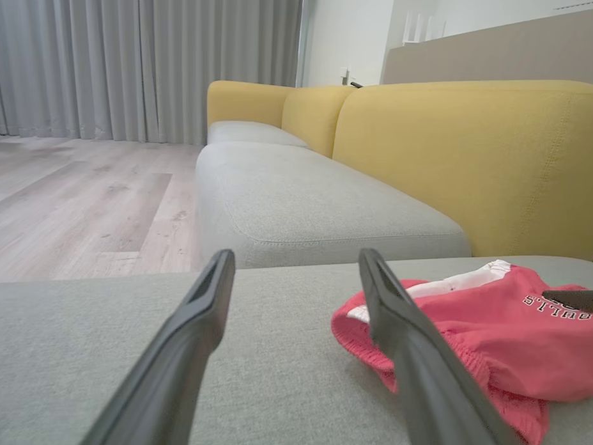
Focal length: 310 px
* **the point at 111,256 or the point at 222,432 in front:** the point at 222,432
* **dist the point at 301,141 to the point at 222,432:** 1.88 m
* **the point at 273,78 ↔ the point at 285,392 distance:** 3.63 m
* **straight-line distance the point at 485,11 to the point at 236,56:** 2.47 m
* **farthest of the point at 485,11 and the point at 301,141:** the point at 301,141
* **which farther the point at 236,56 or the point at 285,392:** the point at 236,56
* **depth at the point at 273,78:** 3.42 m
